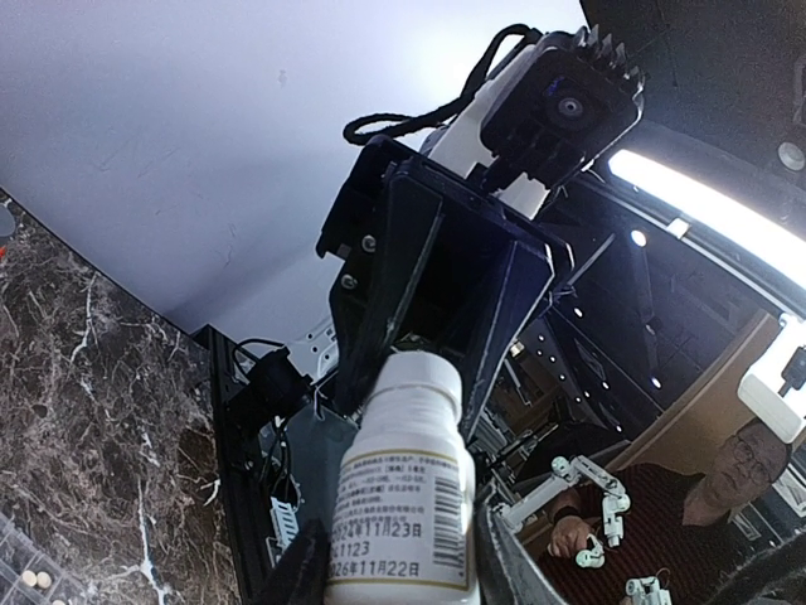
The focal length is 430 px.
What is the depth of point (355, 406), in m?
0.121
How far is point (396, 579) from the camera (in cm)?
6.7
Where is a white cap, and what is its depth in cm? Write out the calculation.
Location: (409, 368)
Endpoints: (380, 371), (462, 393)
Span in the image = √((462 - 380)² + (393 - 371)²) = 85 px
Actual span ≈ 2.3 cm
Depth = focal length × actual span / span in the image = 430 × 2.3 / 85 = 11.6 cm
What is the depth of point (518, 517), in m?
0.992
